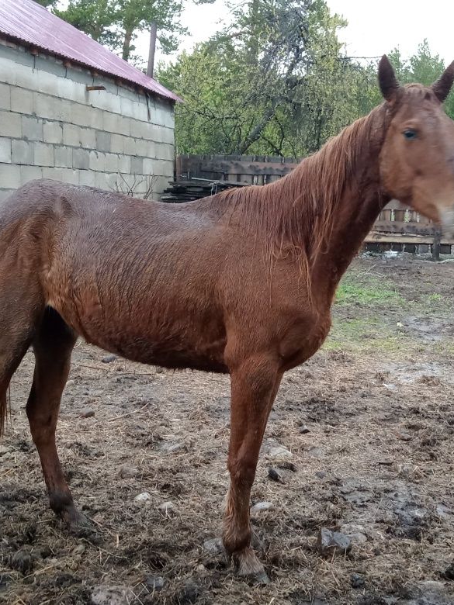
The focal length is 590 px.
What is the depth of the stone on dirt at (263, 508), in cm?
343.0
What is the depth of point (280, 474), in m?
3.838
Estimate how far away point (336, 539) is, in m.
3.033
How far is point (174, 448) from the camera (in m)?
4.230
